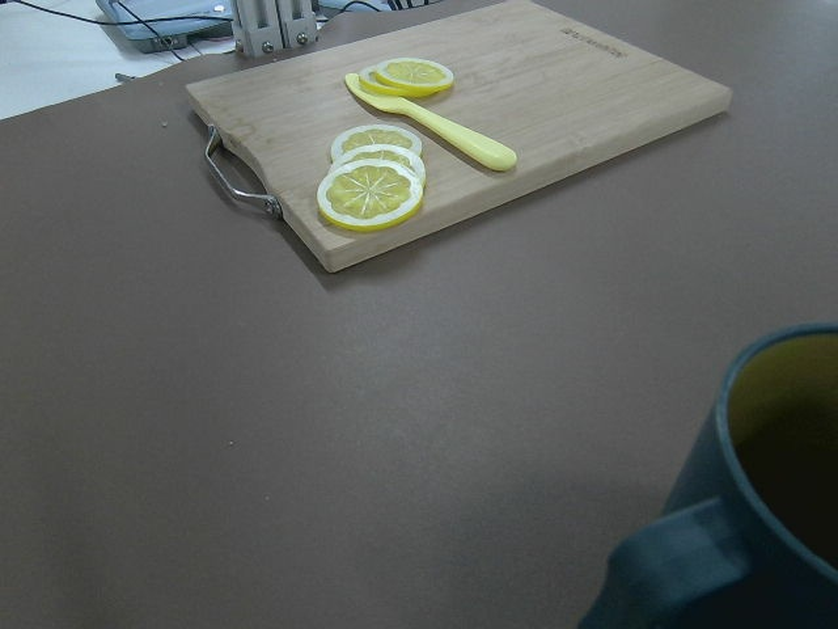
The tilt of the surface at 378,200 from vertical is 84°.
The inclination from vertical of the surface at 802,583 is 6°.
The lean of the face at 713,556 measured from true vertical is 81°.
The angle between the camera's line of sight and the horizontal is 45°.
